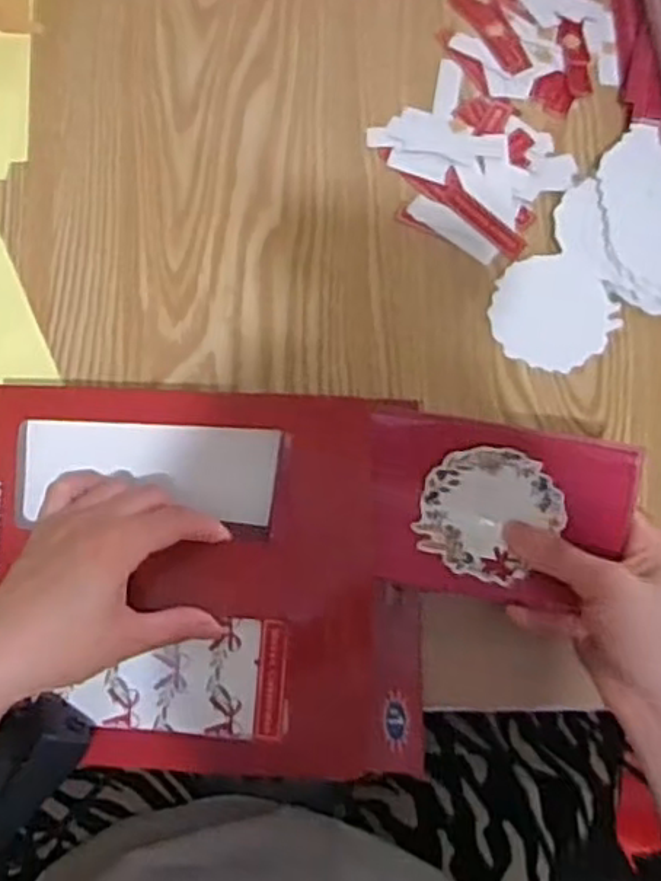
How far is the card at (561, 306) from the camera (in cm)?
49.8
